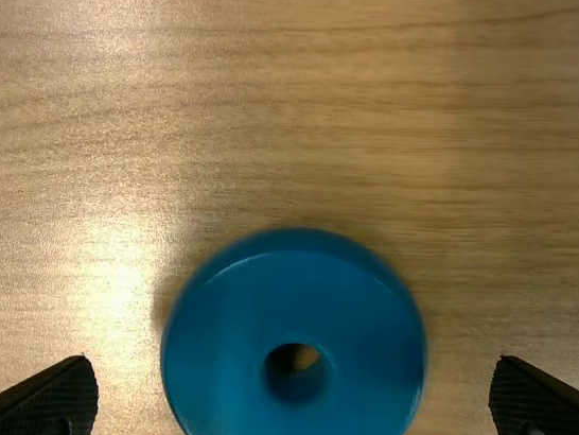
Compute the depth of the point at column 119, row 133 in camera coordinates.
109 millimetres
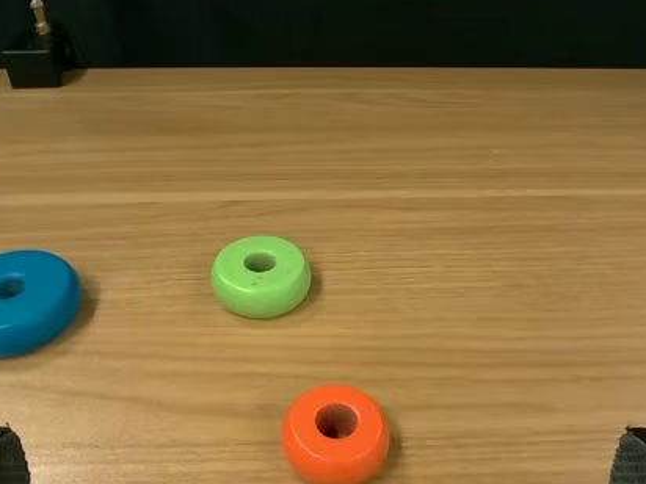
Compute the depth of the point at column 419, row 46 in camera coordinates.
698 millimetres
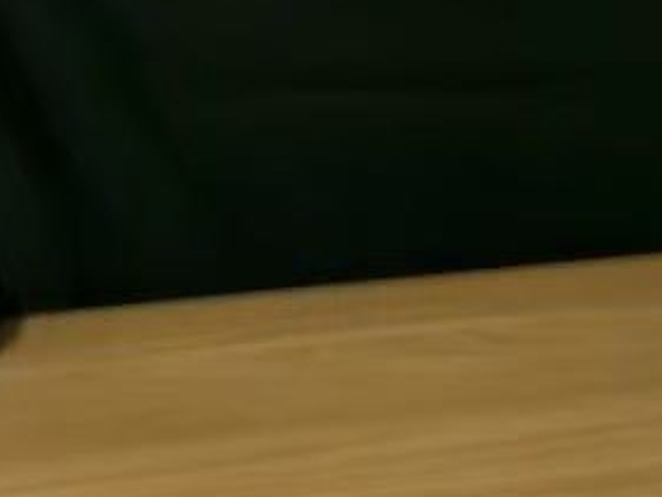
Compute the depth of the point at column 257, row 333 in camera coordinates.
585 millimetres
